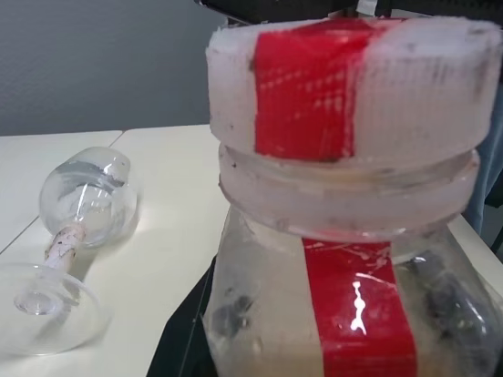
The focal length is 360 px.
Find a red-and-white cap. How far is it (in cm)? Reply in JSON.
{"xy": [385, 94], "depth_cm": 5.5}
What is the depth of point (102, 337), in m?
0.224
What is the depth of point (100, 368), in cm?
20.7
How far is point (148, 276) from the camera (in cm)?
27.1
